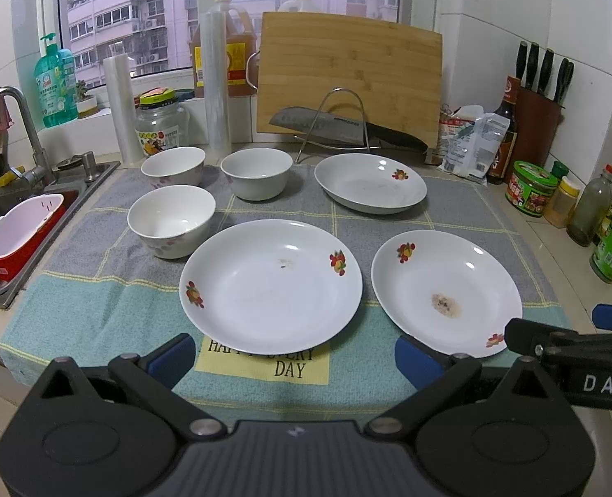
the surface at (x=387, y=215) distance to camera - 17.4 in.
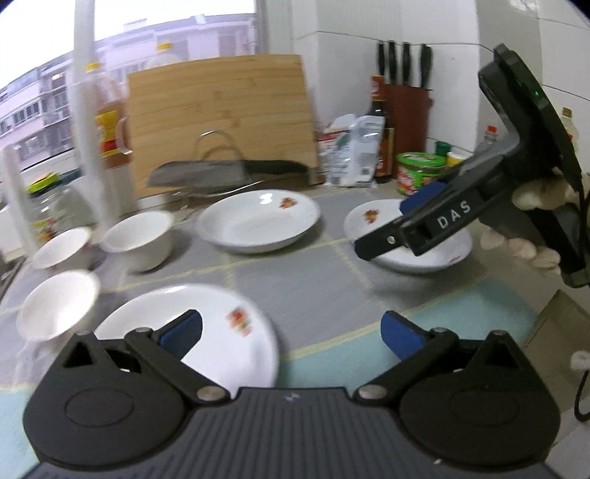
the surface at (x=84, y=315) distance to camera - 7.9 in.
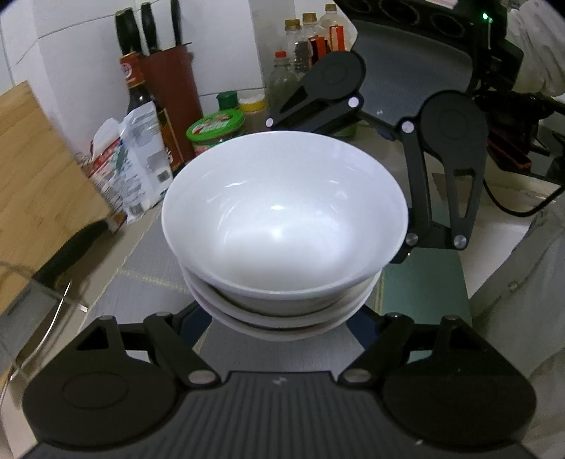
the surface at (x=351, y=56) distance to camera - 5.6 in.
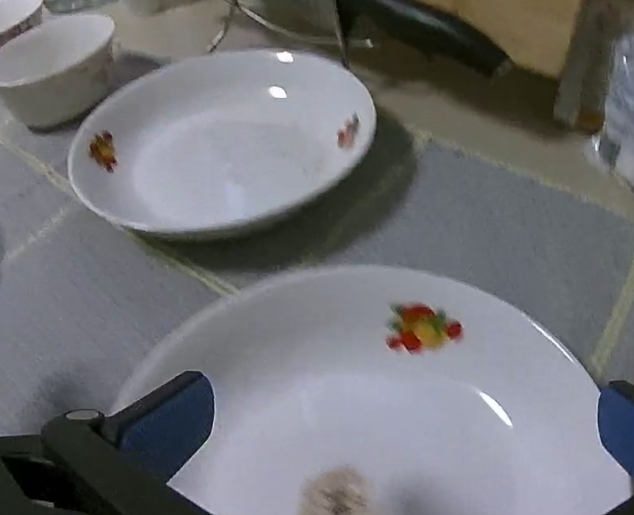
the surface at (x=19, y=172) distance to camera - 14.9 in.
